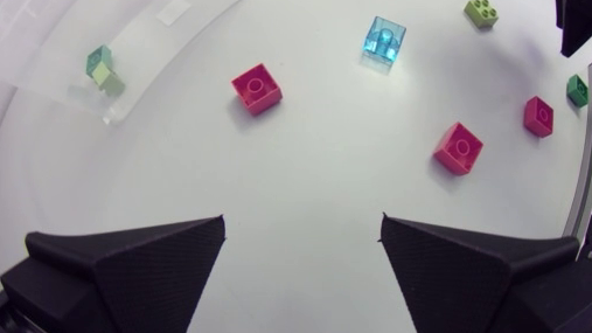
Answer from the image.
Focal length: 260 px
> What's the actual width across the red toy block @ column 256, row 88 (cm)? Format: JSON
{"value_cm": 3.3}
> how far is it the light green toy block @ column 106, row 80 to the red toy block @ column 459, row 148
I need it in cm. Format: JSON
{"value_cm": 35.2}
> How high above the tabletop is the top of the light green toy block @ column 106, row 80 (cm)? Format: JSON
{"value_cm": 3.6}
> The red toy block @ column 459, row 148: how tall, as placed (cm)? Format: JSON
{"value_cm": 2.2}
